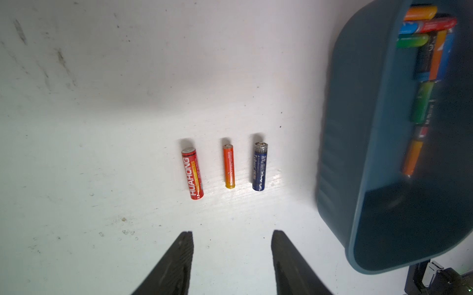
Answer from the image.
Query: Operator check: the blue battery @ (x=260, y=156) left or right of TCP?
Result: It's right for the blue battery @ (x=260, y=156).
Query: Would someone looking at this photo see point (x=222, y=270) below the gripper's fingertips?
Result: Yes.
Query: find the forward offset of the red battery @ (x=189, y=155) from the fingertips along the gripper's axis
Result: Approximately 0.067 meters.
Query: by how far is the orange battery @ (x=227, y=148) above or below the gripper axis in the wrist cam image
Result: The orange battery @ (x=227, y=148) is 0.015 meters up.
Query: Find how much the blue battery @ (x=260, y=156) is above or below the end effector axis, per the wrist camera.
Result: 0.006 meters up relative to the gripper axis.
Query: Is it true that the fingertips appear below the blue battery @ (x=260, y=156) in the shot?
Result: Yes.
